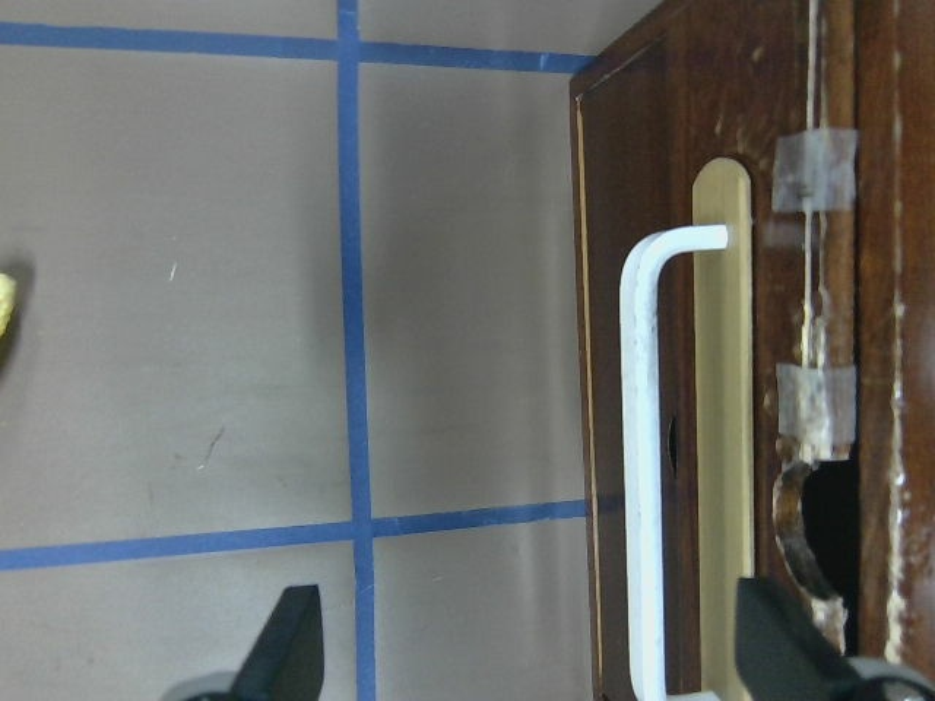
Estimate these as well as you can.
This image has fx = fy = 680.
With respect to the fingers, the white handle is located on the right.
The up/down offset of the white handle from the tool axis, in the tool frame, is 0.079 meters up.
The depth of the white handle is 0.205 meters.
